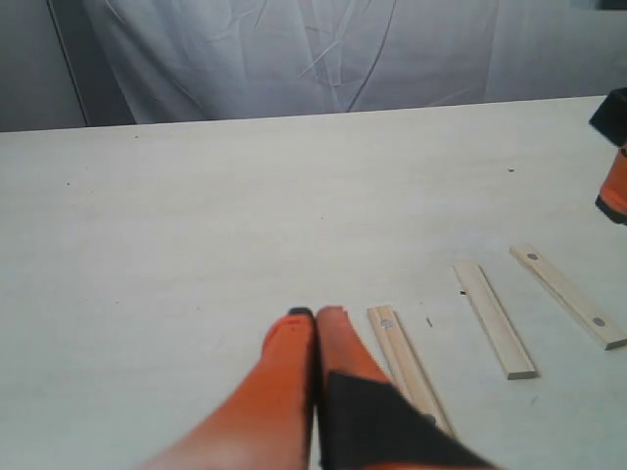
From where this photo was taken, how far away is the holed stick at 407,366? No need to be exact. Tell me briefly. Roughly 32 cm.
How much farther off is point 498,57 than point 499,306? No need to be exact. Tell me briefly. Looks like 41 cm.
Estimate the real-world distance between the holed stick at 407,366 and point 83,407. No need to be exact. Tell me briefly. approx 20 cm
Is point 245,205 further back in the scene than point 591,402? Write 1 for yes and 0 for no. 1
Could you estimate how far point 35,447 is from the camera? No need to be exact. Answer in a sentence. I'd say 28 cm.
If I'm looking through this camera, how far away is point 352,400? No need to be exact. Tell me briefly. Approximately 8 cm.
